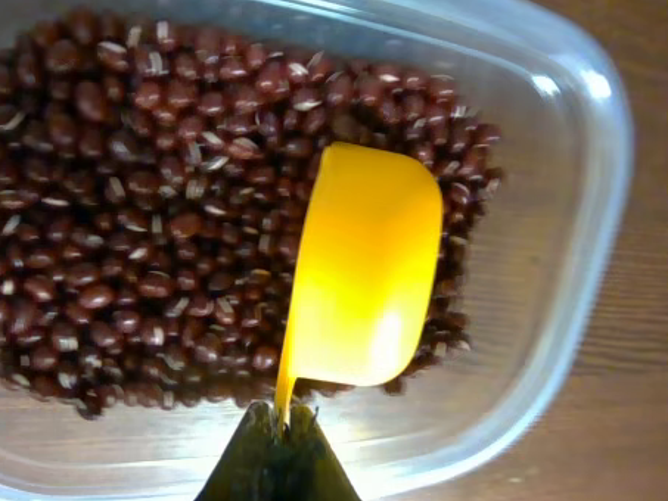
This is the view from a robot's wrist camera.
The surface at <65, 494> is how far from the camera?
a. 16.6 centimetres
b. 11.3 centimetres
a.
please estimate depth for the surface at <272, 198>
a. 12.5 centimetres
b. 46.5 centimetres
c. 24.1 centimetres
a.
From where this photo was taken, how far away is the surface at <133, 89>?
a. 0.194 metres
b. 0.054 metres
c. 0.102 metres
c.
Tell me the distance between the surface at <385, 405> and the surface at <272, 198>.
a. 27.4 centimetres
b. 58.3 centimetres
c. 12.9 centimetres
c.
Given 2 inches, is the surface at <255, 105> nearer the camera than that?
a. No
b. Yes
a.
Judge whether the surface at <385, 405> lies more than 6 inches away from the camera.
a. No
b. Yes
b.
